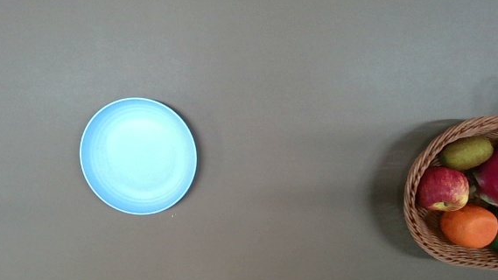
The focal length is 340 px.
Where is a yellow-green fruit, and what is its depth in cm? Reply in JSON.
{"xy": [467, 152], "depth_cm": 50.6}
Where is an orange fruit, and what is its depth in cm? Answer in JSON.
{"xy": [469, 227], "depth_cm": 52.3}
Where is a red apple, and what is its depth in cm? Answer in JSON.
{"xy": [442, 191], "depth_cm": 50.6}
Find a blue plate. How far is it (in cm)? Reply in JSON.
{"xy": [136, 147], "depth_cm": 58.4}
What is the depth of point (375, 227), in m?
0.604
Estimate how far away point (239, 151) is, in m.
0.584
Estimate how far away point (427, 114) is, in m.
0.560
